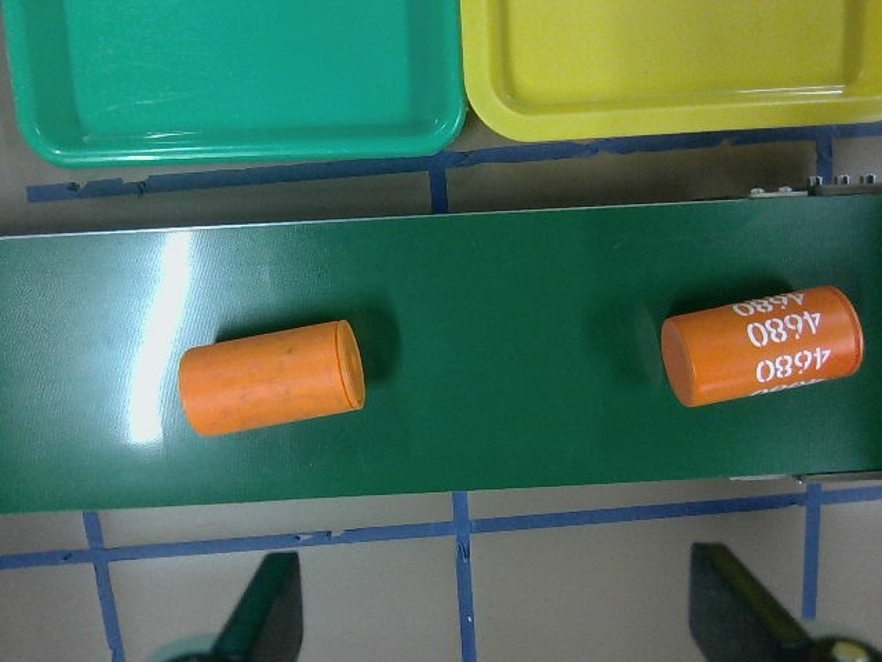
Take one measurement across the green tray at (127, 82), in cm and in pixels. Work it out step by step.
Real size ≈ 25.0 cm
Opposite edges: (14, 83), (462, 83)
Apparent size = 462 - 14 = 448 px
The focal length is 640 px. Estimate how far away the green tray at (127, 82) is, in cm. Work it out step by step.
Distance = focal length * real size / apparent size = 640 * 25.0 / 448 = 35.7 cm
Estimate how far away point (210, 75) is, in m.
0.374
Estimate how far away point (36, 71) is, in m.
0.355
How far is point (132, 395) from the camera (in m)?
0.339
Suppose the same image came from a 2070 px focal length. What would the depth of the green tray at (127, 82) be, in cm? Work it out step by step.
Distance = focal length * real size / apparent size = 2070 * 25.0 / 448 = 115.5 cm
